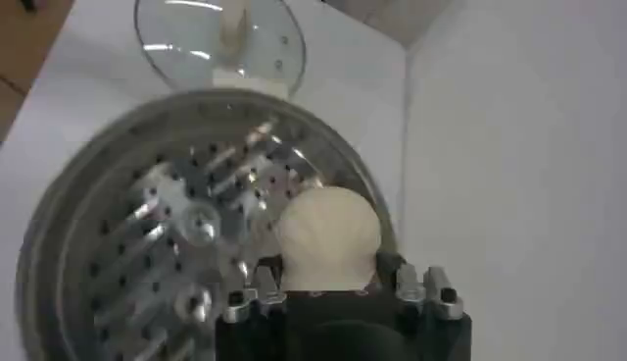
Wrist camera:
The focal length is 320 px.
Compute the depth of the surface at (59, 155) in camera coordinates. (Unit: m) 0.409 m.
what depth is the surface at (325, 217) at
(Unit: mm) 190 mm.
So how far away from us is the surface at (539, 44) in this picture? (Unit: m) 0.459 m.
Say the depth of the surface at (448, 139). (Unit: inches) 22.6 in.
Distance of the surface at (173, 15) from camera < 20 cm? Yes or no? No.
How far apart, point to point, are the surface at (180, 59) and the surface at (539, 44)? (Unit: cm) 54.7 cm.
